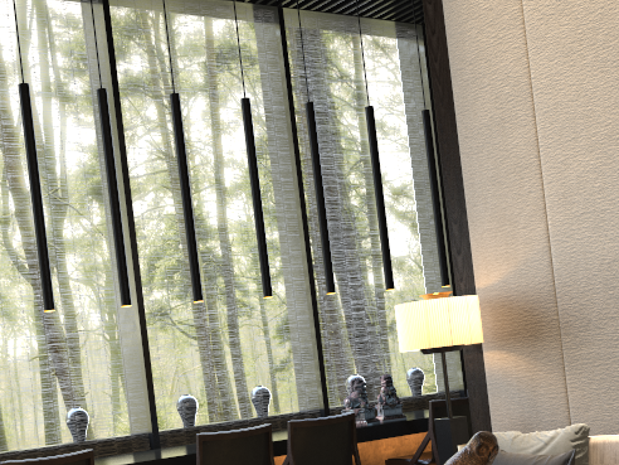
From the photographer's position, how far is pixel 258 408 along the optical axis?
8.29 m

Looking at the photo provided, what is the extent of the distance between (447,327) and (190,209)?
2487mm

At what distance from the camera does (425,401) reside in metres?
9.26

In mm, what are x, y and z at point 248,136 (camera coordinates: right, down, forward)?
(-383, -593, 7156)

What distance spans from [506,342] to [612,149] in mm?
998

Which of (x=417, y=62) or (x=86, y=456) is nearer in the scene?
(x=86, y=456)

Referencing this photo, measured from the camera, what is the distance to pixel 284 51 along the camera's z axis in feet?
29.3

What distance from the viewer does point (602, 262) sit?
14.9ft

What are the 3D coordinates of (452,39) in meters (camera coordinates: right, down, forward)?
(0.66, -0.87, 5.25)

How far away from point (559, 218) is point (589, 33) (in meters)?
0.75

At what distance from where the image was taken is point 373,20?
956 centimetres

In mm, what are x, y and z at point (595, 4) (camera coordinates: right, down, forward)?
(1144, -900, 4579)

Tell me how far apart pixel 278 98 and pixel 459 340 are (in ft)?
15.0

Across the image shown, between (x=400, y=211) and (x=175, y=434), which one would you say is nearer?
(x=175, y=434)

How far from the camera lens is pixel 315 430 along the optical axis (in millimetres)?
6067

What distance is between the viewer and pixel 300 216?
8.78 meters

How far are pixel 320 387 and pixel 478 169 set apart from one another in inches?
152

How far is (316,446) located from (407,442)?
1512 mm

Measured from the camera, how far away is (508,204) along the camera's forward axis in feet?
16.3

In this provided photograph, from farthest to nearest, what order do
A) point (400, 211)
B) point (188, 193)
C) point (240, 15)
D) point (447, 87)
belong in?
1. point (400, 211)
2. point (240, 15)
3. point (188, 193)
4. point (447, 87)

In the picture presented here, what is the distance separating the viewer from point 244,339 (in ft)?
27.3

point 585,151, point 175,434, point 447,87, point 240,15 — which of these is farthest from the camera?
point 240,15

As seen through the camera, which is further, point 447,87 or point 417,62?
point 417,62
